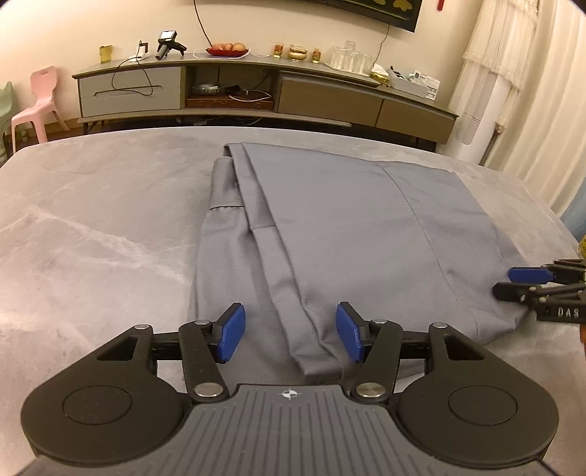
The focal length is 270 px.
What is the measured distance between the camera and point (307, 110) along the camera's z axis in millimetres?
1331

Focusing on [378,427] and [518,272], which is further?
[518,272]

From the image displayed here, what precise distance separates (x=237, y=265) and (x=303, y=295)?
43mm

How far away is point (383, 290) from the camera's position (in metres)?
0.153

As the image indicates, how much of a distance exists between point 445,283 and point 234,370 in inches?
5.68

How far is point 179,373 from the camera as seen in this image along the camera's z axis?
12.5 cm

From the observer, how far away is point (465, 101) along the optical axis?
4.643 ft

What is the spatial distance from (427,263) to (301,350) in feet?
0.354

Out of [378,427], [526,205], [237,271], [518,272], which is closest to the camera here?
[378,427]

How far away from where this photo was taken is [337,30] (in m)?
1.295

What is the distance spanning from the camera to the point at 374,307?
0.480 ft

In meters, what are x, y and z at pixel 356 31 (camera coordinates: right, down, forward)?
(0.417, -1.352, 1.307)

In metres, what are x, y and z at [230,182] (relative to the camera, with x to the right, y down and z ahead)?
(-0.047, -0.050, 0.207)

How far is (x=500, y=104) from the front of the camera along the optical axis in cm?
130.6

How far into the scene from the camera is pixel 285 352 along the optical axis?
0.429ft

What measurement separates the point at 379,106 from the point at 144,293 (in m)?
1.572

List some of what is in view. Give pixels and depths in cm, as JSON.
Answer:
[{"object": "grey garment", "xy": [347, 226], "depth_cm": 18.1}, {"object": "table", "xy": [92, 219], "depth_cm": 18.5}]

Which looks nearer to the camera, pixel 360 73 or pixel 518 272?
pixel 518 272
